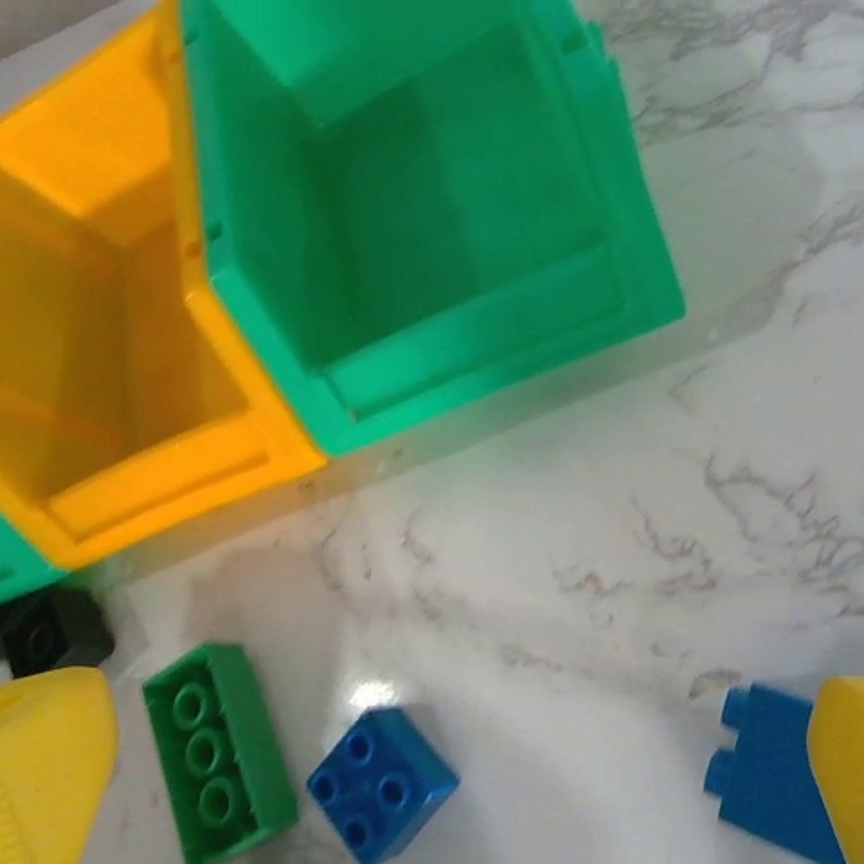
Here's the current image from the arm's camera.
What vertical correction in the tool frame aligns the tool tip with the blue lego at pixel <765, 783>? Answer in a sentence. In the gripper frame, the vertical correction needed to align with the blue lego at pixel <765, 783> is 0.062 meters down.
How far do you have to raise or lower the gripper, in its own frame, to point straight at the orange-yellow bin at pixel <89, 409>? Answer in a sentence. In the gripper's own frame, the vertical correction needed to align with the orange-yellow bin at pixel <89, 409> is 0.040 meters down.
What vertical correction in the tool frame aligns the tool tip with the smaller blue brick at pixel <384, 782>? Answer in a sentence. In the gripper frame, the vertical correction needed to align with the smaller blue brick at pixel <384, 782> is 0.100 meters down.
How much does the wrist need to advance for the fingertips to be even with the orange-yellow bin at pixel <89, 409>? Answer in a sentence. The gripper's remaining advance to be level with the orange-yellow bin at pixel <89, 409> is 0.200 meters.
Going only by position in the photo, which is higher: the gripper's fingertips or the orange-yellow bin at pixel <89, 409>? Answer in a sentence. The orange-yellow bin at pixel <89, 409> is higher in the photo.
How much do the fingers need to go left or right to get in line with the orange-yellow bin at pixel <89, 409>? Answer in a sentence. Seen from the wrist camera, the orange-yellow bin at pixel <89, 409> is offset from the fingertips by 0.157 meters left.
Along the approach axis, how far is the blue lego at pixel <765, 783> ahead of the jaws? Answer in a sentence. The forward offset of the blue lego at pixel <765, 783> from the gripper's fingertips along the gripper's axis is 0.040 meters.
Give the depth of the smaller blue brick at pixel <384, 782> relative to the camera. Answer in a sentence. Relative to the camera, the smaller blue brick at pixel <384, 782> sits at a depth of 0.199 meters.
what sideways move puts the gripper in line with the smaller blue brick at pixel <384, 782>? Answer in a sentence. The off-center distance of the smaller blue brick at pixel <384, 782> from the gripper centerline is 0.022 meters left.
